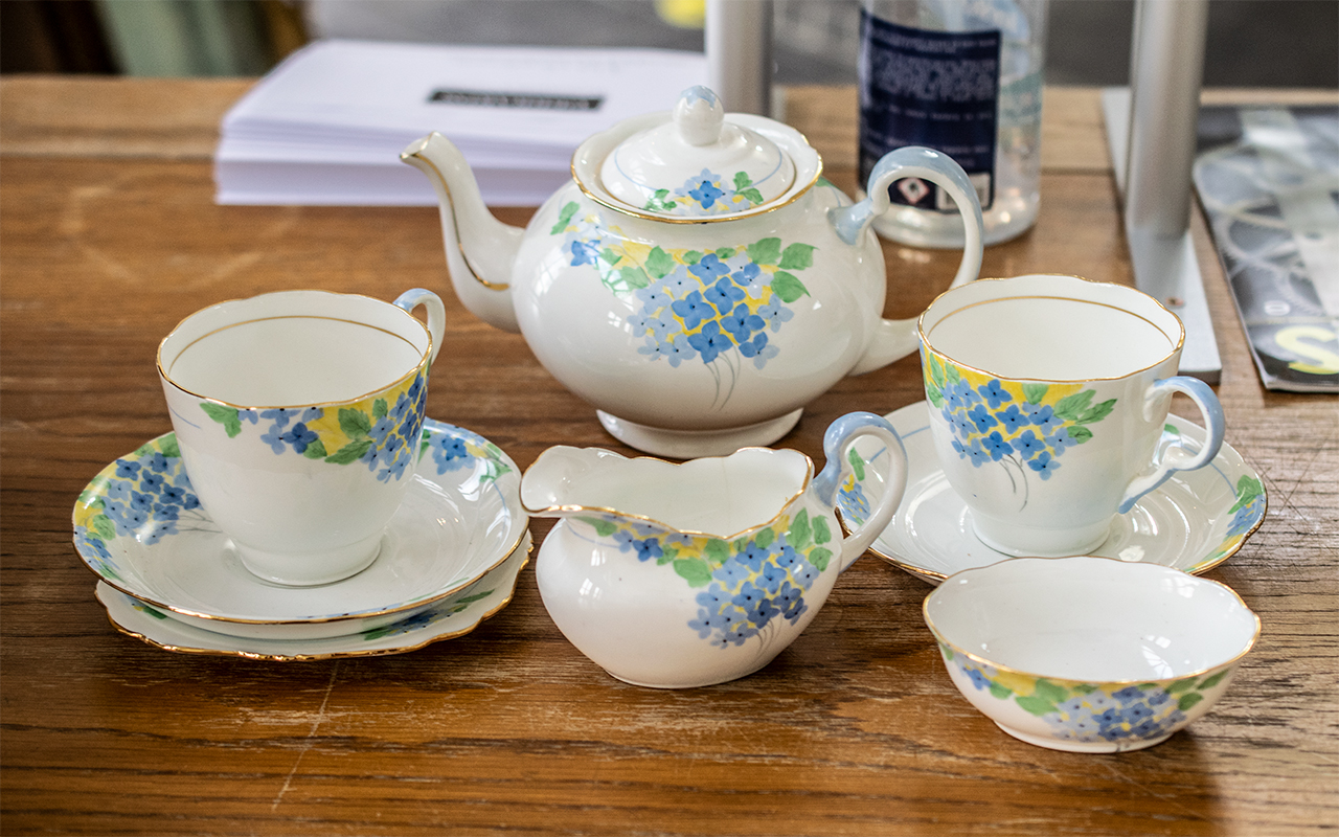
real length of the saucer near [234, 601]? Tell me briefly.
Physically, the saucer near [234, 601] is about 15.3cm in length.

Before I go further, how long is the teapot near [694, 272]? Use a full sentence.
Measured along its longest side, the teapot near [694, 272] is about 19.1cm.

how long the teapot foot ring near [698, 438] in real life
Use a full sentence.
In the real world, the longest dimension of the teapot foot ring near [698, 438] is about 7.1cm.

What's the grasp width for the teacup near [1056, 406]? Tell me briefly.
The teacup near [1056, 406] measures 9.1cm across.

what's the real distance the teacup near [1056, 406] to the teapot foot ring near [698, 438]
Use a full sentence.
Measured point to point, the teacup near [1056, 406] and the teapot foot ring near [698, 438] are 15.9cm apart.

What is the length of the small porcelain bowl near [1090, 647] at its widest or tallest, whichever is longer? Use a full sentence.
At its longest, the small porcelain bowl near [1090, 647] measures roughly 9.5cm.

